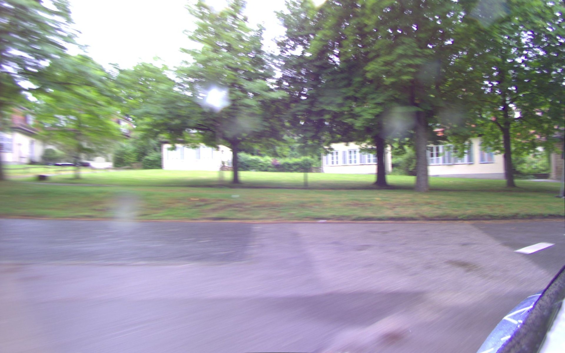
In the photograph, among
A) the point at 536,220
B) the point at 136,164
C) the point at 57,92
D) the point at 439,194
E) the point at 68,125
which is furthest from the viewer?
the point at 136,164

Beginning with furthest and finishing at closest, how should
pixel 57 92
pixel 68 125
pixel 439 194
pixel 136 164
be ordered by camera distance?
pixel 136 164, pixel 68 125, pixel 57 92, pixel 439 194

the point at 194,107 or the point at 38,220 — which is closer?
the point at 38,220

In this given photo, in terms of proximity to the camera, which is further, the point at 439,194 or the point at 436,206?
the point at 439,194

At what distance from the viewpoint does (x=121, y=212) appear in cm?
1008

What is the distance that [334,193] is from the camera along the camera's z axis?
40.2 ft

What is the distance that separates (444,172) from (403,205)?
2179 cm

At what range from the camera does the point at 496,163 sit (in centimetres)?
2660

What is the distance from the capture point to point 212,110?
1556 centimetres

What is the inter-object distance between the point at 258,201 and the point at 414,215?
5.52 m

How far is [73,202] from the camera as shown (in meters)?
10.5

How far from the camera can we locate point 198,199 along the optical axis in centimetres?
1065

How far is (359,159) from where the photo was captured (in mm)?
33098

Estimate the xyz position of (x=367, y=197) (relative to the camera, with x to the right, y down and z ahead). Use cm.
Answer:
(345, 89, 1128)

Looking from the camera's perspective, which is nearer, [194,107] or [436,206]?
[436,206]

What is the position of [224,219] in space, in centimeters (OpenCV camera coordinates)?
(-181, 149, 985)

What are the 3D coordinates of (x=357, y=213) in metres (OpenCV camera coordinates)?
(2.73, 1.35, 10.13)

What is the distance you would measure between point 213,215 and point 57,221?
4.56 m

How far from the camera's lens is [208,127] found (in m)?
17.6

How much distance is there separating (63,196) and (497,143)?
26450 millimetres

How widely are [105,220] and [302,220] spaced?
6.27 metres

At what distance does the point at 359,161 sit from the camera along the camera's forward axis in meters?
33.1

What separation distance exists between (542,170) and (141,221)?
3511cm
